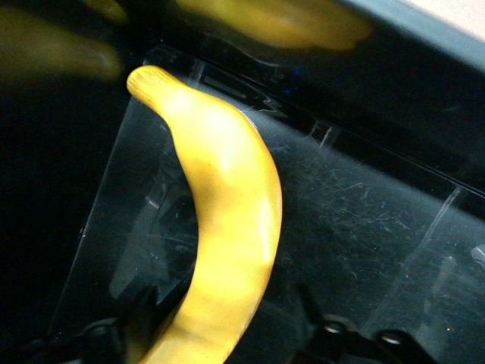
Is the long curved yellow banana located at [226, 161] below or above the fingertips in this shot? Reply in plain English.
The long curved yellow banana located at [226, 161] appears above the fingertips in the shot.
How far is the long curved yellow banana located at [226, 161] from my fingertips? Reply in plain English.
The long curved yellow banana located at [226, 161] is located 9.3 cm from the end effector's fingertips.
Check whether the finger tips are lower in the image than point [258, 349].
No.
